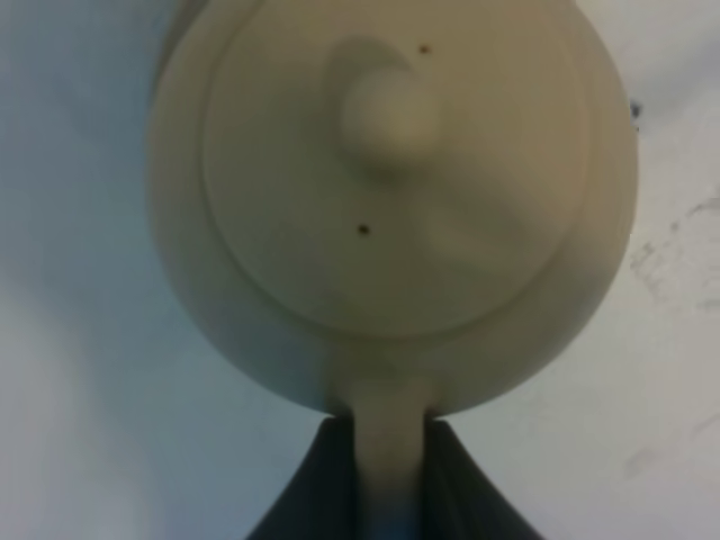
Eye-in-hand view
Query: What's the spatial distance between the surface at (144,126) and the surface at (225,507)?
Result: 13.6 centimeters.
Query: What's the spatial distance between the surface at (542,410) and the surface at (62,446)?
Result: 16.6 centimeters.
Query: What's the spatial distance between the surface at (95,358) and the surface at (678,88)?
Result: 19.7 centimeters.
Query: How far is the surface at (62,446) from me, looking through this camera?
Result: 24.4 centimeters.
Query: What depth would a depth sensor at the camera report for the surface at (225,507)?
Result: 24.7 centimeters.
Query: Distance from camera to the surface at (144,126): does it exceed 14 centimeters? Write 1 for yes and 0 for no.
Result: 1
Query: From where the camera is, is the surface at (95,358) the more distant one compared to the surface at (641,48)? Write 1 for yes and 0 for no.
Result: 1
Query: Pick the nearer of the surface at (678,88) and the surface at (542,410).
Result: The surface at (678,88).
